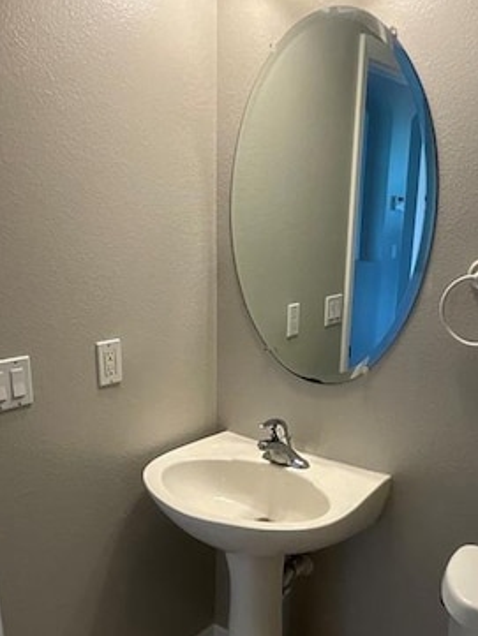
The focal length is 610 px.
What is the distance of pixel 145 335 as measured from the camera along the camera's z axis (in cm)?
160

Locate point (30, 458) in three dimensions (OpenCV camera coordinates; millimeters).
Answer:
(-468, 329, 1383)

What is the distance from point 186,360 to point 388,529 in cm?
71

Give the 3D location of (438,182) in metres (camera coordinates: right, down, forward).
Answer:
(0.43, -0.28, 1.33)

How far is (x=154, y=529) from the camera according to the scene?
1.71 meters

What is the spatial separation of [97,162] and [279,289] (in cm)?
55

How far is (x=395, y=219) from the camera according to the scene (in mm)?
1423

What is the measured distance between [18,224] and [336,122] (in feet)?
2.52

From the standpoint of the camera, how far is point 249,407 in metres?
1.75

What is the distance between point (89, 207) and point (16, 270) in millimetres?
231

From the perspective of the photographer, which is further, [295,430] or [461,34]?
[295,430]

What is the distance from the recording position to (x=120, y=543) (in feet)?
5.31

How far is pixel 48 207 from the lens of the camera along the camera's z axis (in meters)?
1.37

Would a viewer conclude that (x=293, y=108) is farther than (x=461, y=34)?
Yes

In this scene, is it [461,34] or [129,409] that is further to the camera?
[129,409]

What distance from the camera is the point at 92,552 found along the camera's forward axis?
5.07 feet

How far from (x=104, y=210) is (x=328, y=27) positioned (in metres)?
0.67

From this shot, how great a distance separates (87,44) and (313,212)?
629mm

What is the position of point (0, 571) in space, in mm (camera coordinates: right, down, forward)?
(-532, 578, 1344)

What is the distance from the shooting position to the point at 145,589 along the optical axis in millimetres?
1711

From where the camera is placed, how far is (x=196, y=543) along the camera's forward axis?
6.12 feet
